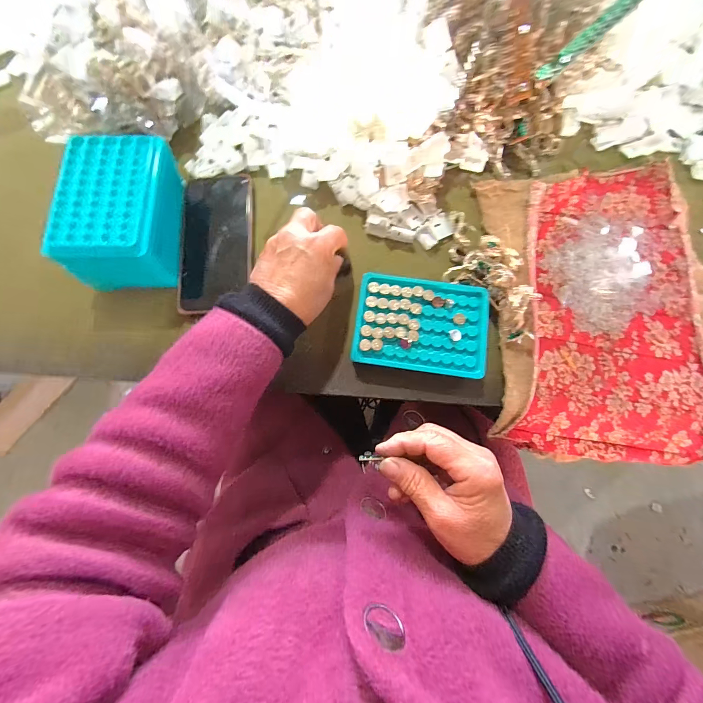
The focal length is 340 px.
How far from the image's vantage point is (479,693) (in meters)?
0.192

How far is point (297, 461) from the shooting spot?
0.433m

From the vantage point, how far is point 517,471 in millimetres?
461

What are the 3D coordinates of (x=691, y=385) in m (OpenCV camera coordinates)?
(0.341, 0.033, 0.337)

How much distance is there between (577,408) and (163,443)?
36.9 centimetres

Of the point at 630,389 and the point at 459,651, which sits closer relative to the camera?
the point at 459,651

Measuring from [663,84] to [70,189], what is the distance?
2.218 feet

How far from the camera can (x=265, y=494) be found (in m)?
0.413

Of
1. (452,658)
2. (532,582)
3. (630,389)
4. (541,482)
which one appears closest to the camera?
(452,658)

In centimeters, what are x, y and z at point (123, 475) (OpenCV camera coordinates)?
(-14.8, 7.9, 22.8)

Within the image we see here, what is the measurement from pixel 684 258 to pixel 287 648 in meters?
0.510

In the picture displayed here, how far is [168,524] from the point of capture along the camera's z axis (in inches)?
9.69

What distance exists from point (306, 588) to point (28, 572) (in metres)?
0.160

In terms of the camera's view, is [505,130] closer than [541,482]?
Yes

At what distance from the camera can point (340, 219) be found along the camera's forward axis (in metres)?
0.389

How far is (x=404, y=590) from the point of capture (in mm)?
255

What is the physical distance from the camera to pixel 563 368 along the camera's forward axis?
0.344 metres

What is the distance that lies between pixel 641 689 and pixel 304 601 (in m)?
0.234

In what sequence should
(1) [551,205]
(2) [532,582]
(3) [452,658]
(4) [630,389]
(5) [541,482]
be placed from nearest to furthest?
(3) [452,658] → (2) [532,582] → (4) [630,389] → (1) [551,205] → (5) [541,482]

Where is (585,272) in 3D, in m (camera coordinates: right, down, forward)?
(0.256, -0.088, 0.364)

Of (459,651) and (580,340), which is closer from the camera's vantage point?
(459,651)

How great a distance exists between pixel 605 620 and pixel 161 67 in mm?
648

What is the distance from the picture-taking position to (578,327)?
352mm
